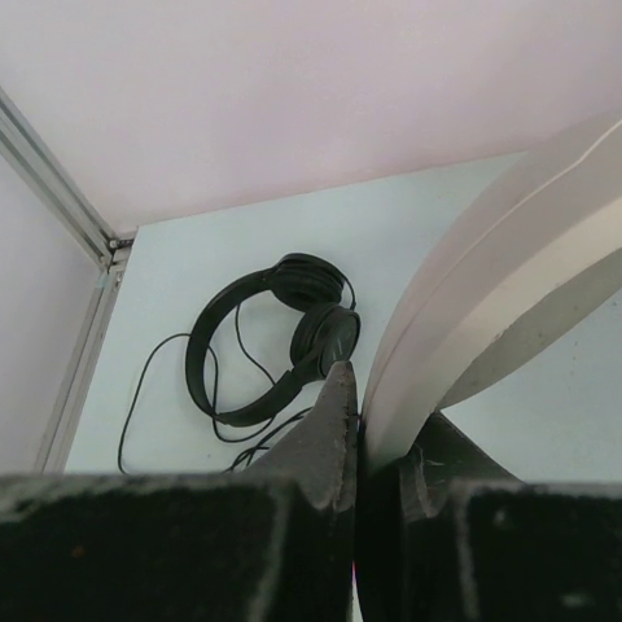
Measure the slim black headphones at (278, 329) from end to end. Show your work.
Real span ≈ 17.9 cm
Edge pixels: (191, 396), (346, 278)
Span in pixels = √((346 - 191)² + (396 - 278)²) = 195 px
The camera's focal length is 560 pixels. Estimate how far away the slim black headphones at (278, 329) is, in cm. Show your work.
Depth = focal length × real span / span in pixels = 560 × 17.9 / 195 = 51.4 cm
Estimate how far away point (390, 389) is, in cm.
8.9
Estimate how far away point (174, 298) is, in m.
0.616
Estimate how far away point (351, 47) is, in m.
0.566
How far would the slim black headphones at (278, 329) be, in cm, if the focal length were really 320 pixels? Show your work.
Depth = focal length × real span / span in pixels = 320 × 17.9 / 195 = 29.4 cm
